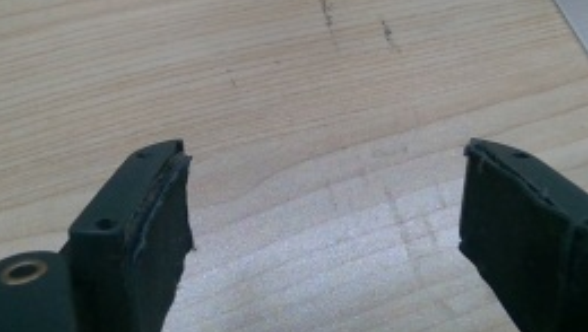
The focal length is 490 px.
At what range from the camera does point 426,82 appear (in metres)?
0.184

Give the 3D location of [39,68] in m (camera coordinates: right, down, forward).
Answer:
(-0.101, -0.039, 0.189)

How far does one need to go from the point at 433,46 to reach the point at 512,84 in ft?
0.106

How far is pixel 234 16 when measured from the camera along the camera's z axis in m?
0.197

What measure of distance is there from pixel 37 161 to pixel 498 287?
0.156 m

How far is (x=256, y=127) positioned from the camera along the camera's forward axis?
0.585 feet

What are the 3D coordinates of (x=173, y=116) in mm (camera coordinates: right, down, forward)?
(-45, -19, 180)

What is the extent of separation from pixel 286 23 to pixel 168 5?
0.165ft

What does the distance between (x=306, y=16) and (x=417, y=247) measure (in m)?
0.100

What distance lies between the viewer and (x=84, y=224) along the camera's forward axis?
70mm

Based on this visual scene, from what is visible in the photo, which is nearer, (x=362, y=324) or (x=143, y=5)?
(x=362, y=324)

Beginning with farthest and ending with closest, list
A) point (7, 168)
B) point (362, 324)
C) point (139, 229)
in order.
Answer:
1. point (7, 168)
2. point (362, 324)
3. point (139, 229)

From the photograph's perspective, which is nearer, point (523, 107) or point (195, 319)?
point (195, 319)

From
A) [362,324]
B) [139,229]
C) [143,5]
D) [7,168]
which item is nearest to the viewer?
[139,229]

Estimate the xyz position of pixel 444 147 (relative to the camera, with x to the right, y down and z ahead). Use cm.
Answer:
(5.3, -0.6, 17.4)

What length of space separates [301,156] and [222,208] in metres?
0.033

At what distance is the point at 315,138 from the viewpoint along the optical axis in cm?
17.6

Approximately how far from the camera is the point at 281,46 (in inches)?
7.53

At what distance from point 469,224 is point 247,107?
3.86 inches

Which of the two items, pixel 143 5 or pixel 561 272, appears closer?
pixel 561 272

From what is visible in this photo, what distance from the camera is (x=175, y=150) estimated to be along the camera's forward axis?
0.098m

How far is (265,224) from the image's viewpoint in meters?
0.165

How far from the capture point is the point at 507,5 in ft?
0.645
